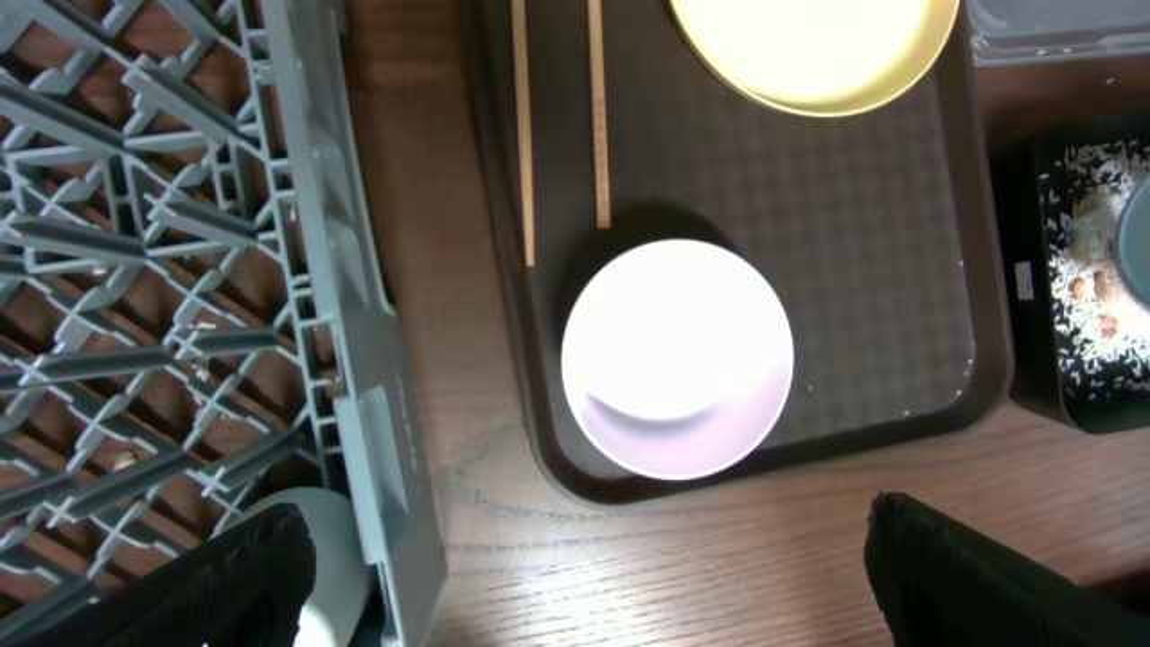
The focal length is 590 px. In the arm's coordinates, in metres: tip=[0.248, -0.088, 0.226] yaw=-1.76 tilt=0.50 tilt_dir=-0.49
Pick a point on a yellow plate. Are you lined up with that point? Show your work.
Yellow plate: at (820, 56)
Where the gripper would land: (511, 394)
Offset right in the picture ≈ 0.181 m
Offset up in the picture ≈ 0.203 m
Picture right, in the arm's axes = (cos(yaw), sin(yaw)) = (cos(-1.76), sin(-1.76)) = (-0.188, -0.982)
Picture up, in the arm's axes = (-sin(yaw), cos(yaw)) = (0.982, -0.188)
Move = offset right * picture right + offset up * picture up = 0.181 * (-0.188, -0.982) + 0.203 * (0.982, -0.188) = (0.165, -0.216) m
Goal = tip + move = (0.248, -0.088) + (0.165, -0.216) = (0.413, -0.304) m
Distance to move = sqrt(0.165^2 + (-0.216)^2) = 0.272 m
Lined up (within 0.02 m)? 0.272 >= 0.02, so no
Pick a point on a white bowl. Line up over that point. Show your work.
White bowl: at (676, 335)
Where the gripper would land: (511, 394)
Offset right in the picture ≈ 0.092 m
Offset up in the picture ≈ 0.034 m
Picture right, in the arm's axes = (cos(yaw), sin(yaw)) = (cos(-1.76), sin(-1.76)) = (-0.188, -0.982)
Picture up, in the arm's axes = (-sin(yaw), cos(yaw)) = (0.982, -0.188)
Move = offset right * picture right + offset up * picture up = 0.092 * (-0.188, -0.982) + 0.034 * (0.982, -0.188) = (0.016, -0.097) m
Goal = tip + move = (0.248, -0.088) + (0.016, -0.097) = (0.264, -0.185) m
Distance to move = sqrt(0.016^2 + (-0.097)^2) = 0.098 m
Already lined up (within 0.02 m)? 0.098 >= 0.02, so no
